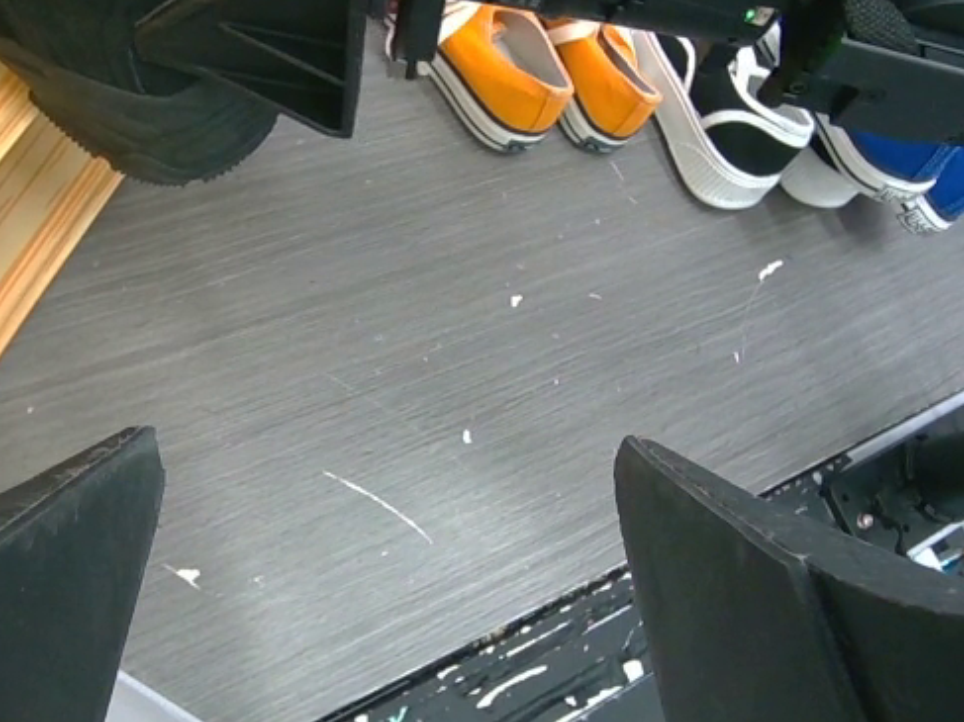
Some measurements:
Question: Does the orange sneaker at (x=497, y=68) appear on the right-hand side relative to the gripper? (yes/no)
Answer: yes

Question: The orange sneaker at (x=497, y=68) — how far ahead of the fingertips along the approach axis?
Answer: Close to 0.407 m.

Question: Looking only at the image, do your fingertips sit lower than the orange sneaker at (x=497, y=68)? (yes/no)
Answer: Yes.

